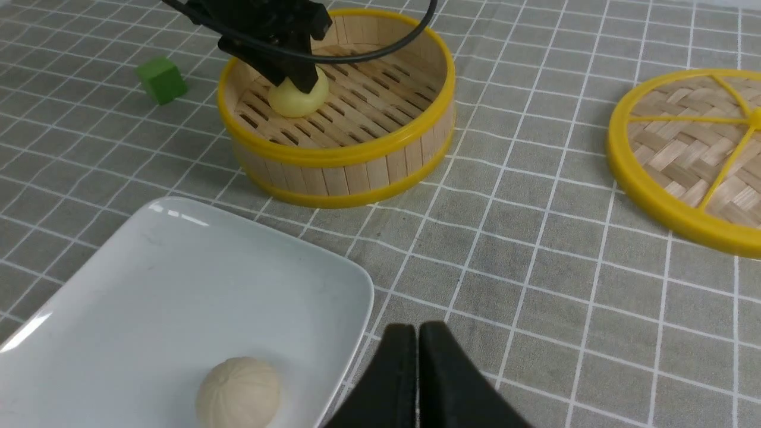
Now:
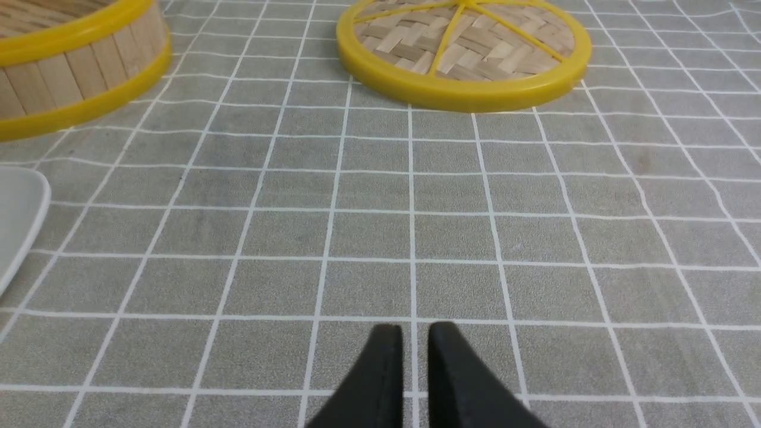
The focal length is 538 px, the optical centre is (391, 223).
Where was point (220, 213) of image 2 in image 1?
[488, 326]
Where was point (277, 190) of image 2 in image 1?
[536, 313]
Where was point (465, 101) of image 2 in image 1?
[730, 245]
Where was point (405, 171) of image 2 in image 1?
[656, 318]
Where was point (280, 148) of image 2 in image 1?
[540, 262]
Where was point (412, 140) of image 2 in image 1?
[668, 280]
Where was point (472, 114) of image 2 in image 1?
[735, 257]
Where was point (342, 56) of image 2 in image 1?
[610, 160]
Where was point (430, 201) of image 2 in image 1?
[675, 361]
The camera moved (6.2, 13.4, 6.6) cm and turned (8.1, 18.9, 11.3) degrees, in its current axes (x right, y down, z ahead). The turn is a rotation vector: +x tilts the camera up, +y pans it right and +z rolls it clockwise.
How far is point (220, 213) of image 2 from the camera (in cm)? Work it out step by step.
Same point in image 1: (488, 326)
Lens distortion: small
With the camera's turn undone = (488, 326) rotated by (-8.1, -18.9, -11.3) degrees = (337, 402)
Shift in y = 402 − 213 = 189 px
Pixels from centre = 402 − 223 = 179 px
Depth = (focal length × move down − pixels from centre × move ahead) / shift = (538 × 13.4 − 179 × 6.6) / 189 = (7209.2 − 1181.4) / 189 = 6027.8 / 189 = 31.9 cm
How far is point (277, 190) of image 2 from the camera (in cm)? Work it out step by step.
Same point in image 1: (536, 313)
Lens distortion: small
With the camera's turn undone = (536, 313) rotated by (-8.1, -18.9, -11.3) degrees = (380, 376)
Shift in y = 376 − 190 = 186 px
Pixels from centre = 376 − 223 = 153 px
Depth = (focal length × move down − pixels from centre × move ahead) / shift = (538 × 13.4 − 153 × 6.6) / 186 = (7209.2 − 1009.8) / 186 = 6199.4 / 186 = 33.3 cm
